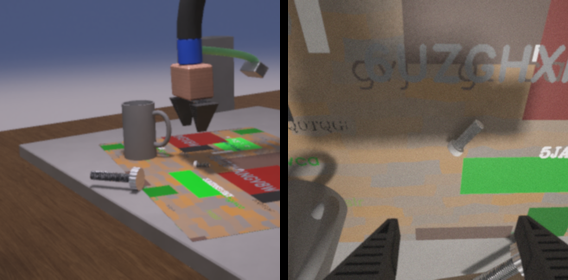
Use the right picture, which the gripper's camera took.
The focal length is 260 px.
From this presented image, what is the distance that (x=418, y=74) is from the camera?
167 mm

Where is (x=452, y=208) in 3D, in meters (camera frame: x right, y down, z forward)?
(0.023, 0.064, 0.245)

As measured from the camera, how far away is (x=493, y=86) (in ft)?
0.56

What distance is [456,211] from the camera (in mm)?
248

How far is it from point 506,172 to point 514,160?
1.4 cm

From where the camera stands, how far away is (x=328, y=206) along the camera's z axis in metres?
0.18

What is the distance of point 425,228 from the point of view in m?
0.26

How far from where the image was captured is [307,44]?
156 mm

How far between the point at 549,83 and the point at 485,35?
55 millimetres

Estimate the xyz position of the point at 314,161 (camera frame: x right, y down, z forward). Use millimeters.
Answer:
(-88, 17, 209)

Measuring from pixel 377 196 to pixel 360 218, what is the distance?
3.4 cm

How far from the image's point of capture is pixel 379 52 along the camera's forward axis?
6.25 inches

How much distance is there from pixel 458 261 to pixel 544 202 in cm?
12.6

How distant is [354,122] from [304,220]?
0.08 meters

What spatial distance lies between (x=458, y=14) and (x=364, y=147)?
0.374 feet

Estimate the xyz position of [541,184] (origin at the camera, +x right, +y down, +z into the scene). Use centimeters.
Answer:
(10.1, 4.0, 22.8)

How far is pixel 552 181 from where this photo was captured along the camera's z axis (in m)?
0.23

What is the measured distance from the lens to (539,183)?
0.23m
